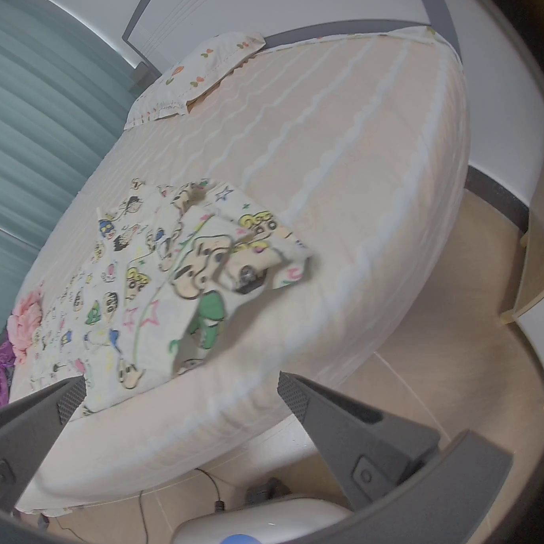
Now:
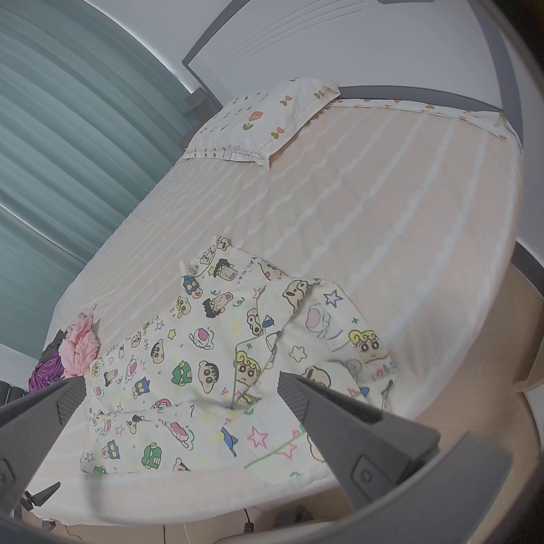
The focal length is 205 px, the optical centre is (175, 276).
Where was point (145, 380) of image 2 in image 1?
[69, 332]
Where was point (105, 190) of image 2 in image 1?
[54, 173]
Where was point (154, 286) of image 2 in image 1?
[85, 244]
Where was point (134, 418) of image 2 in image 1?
[54, 368]
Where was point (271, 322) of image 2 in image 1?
[162, 232]
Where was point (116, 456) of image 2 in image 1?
hidden
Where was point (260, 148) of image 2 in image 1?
[179, 97]
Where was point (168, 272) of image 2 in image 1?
[96, 228]
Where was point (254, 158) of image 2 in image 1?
[176, 108]
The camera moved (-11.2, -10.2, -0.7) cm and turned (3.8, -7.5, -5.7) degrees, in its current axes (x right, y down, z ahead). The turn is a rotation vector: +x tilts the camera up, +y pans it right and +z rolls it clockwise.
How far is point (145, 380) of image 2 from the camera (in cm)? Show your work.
Match in image 1: (69, 332)
Lens distortion: too large to triangulate
Depth by eye ≈ 39.6 cm
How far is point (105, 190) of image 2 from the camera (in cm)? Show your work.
Match in image 1: (54, 173)
Lens distortion: too large to triangulate
Depth by eye ≈ 151.1 cm
